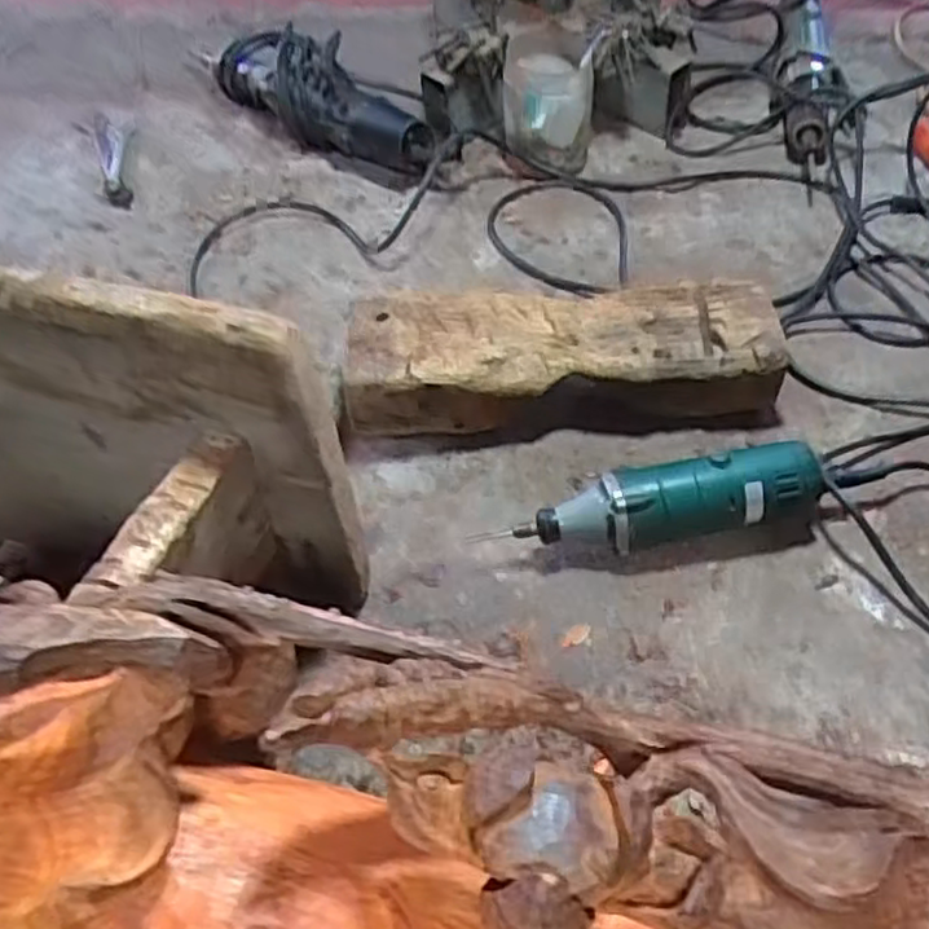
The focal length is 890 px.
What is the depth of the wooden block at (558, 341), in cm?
70.2
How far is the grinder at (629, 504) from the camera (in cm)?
60.8
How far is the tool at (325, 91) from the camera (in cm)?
96.2
